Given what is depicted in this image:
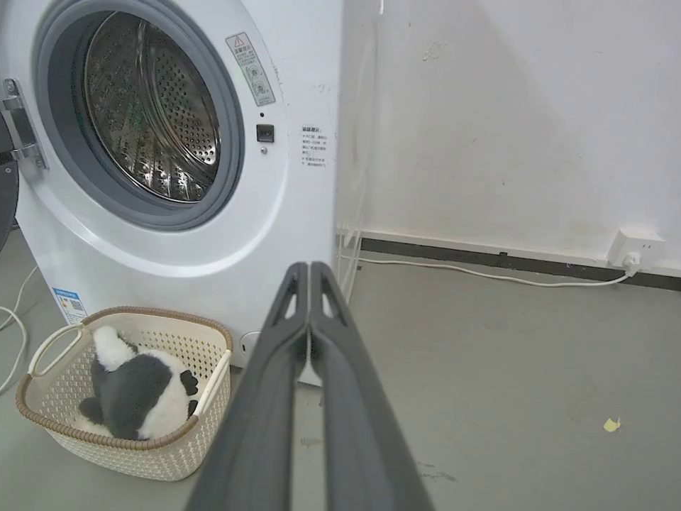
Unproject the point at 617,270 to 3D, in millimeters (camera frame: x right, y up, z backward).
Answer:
(725, -40, -980)

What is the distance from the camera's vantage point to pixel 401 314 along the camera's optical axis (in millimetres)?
877

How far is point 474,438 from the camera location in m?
0.622

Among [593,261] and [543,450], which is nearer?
[543,450]

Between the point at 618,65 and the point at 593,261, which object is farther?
the point at 593,261

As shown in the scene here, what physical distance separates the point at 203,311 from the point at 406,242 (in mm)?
639

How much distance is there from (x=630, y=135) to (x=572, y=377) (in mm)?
548

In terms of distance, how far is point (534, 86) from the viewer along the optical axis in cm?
79.9

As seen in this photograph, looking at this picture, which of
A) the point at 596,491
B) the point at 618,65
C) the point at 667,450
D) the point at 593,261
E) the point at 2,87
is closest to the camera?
the point at 2,87

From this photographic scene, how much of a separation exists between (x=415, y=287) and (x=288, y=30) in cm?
73.9

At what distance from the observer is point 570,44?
0.748 meters

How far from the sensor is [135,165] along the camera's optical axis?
585 mm

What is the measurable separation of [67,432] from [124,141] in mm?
463

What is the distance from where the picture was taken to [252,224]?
0.502 metres

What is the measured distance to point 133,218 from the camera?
547mm

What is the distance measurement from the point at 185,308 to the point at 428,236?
69.9 centimetres

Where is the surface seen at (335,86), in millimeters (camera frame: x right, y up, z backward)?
(-5, 181, -371)

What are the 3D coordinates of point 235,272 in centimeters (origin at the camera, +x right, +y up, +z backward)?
(-16.5, -2.7, -53.5)

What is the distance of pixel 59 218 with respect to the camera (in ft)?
1.818

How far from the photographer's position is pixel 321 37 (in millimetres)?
349

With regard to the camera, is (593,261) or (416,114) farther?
(593,261)

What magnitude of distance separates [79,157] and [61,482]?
519 mm

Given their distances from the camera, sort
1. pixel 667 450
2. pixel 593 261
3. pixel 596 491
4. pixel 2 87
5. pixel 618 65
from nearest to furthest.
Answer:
pixel 2 87 → pixel 596 491 → pixel 667 450 → pixel 618 65 → pixel 593 261
